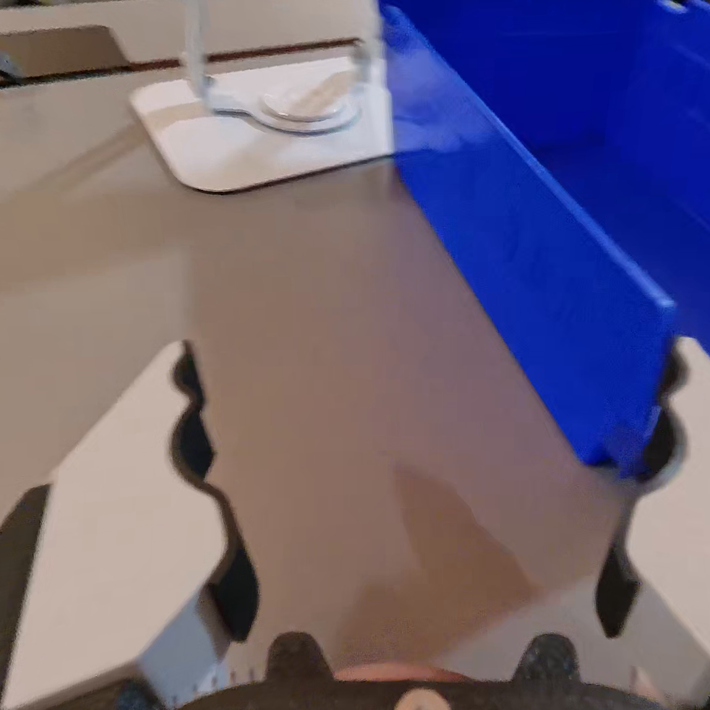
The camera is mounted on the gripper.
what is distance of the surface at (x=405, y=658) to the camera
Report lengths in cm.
16.2 centimetres
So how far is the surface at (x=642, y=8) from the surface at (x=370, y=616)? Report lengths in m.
0.416 metres
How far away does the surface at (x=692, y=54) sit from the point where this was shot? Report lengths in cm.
30.8 centimetres
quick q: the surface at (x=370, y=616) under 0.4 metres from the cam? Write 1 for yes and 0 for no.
1
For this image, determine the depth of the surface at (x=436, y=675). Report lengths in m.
0.155 metres
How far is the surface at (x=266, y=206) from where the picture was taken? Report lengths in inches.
13.3 inches
